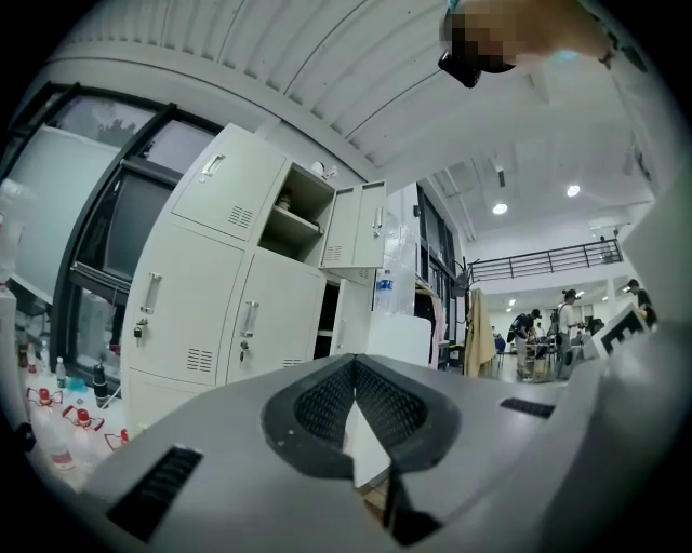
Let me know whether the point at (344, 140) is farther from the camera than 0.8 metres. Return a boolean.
true
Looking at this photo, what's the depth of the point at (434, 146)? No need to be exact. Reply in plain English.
That's 1.2 metres.
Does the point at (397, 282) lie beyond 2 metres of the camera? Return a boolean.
false
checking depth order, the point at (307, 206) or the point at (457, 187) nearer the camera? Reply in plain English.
The point at (307, 206) is closer to the camera.
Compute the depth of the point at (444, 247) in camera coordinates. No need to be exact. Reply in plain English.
4.6 metres.
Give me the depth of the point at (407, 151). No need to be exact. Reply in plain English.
The depth is 1.4 metres.
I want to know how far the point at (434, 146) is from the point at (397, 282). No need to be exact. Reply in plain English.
Close to 1.4 metres.
